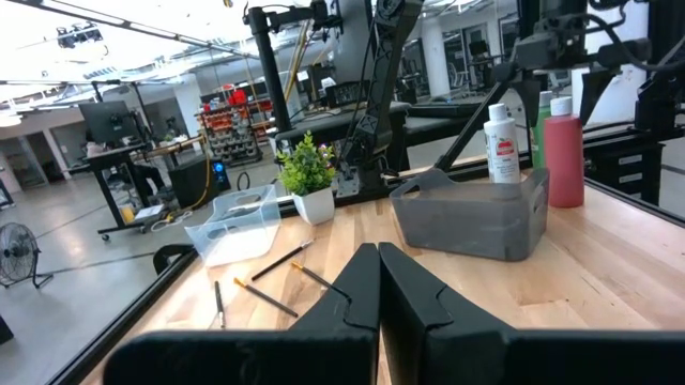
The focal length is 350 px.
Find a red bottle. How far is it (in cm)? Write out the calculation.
Position in the image: (564, 159)
Edges: (560, 97), (567, 206)
Apparent size = √((567 - 560)² + (206 - 97)²) = 109 px
Physical size ≈ 16.4 cm
Depth = focal length × physical size / apparent size = 350 × 16.4 / 109 = 52.7 cm
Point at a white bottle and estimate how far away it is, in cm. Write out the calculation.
Position in the image: (500, 127)
Edges: (486, 145), (517, 142)
Apparent size = √((517 - 486)² + (145 - 142)²) = 31 px
Physical size ≈ 4.6 cm
Depth = focal length × physical size / apparent size = 350 × 4.6 / 31 = 51.9 cm
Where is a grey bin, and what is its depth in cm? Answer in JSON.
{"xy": [482, 219], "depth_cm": 43.8}
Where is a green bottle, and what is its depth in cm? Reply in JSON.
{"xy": [546, 95], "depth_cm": 55.2}
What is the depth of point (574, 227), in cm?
47.1
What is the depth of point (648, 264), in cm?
36.7
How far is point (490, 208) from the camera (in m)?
0.424
